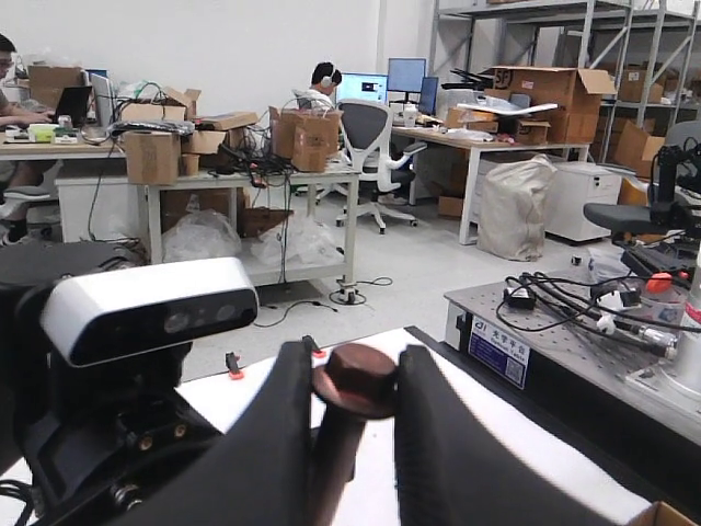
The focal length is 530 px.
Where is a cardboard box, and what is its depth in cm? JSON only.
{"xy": [151, 150], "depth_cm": 227.9}
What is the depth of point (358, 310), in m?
2.917
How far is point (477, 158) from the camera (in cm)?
408.3
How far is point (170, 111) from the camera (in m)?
2.784
